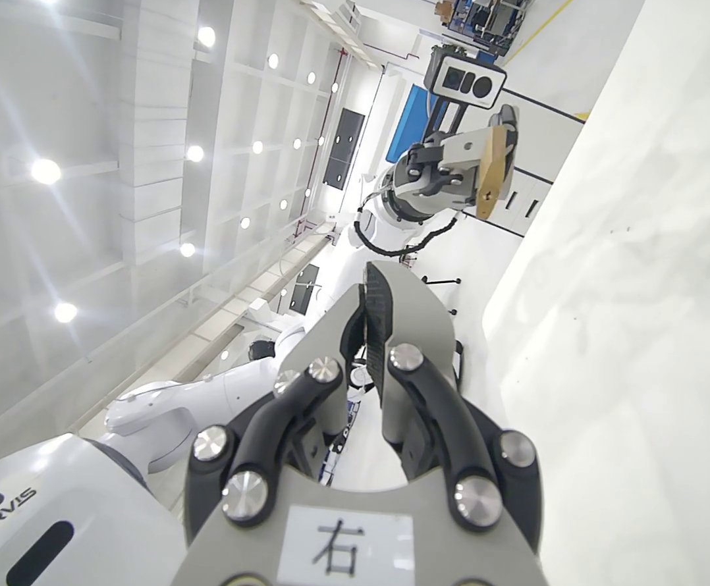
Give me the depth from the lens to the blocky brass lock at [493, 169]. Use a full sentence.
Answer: From the lens, the blocky brass lock at [493, 169] is about 0.186 m away.
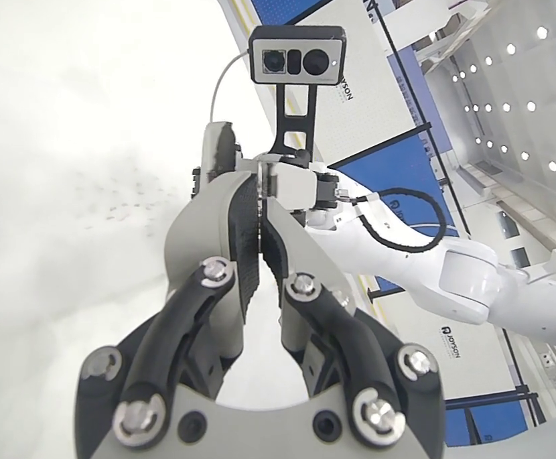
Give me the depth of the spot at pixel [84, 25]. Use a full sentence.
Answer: From the lens, the spot at pixel [84, 25] is about 0.321 m away.
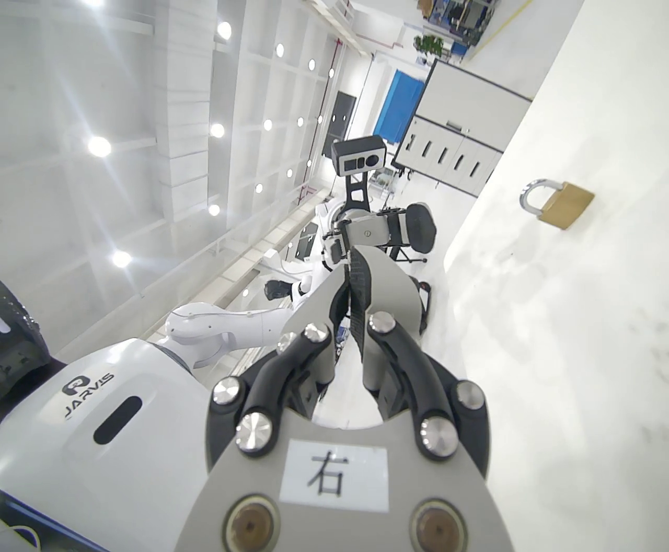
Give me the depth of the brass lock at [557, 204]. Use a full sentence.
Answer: From the lens, the brass lock at [557, 204] is about 0.247 m away.
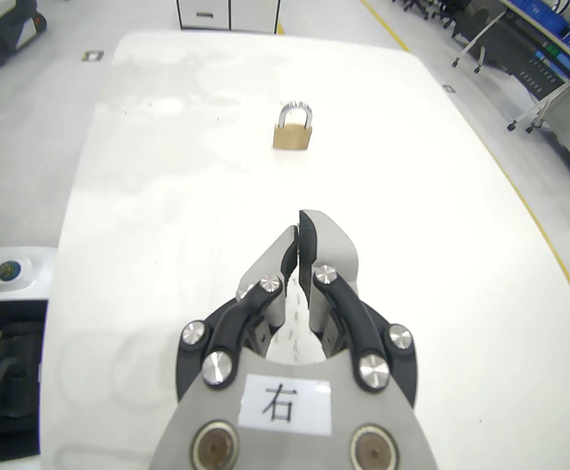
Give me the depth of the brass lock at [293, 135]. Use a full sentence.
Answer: From the lens, the brass lock at [293, 135] is about 0.254 m away.
